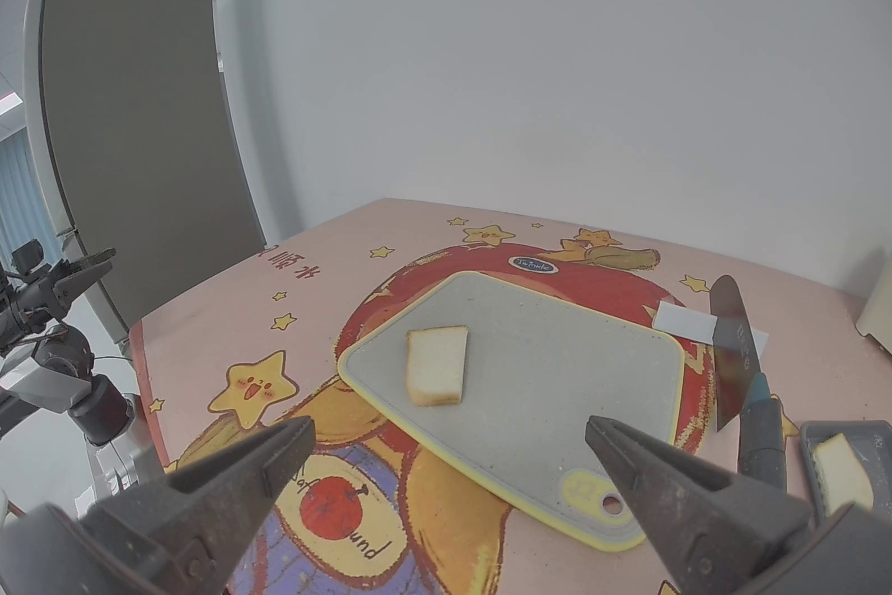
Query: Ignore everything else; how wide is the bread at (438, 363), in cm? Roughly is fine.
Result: It measures about 5 centimetres.
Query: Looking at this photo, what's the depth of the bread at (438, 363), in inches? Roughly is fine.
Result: Its depth is about 9 inches.
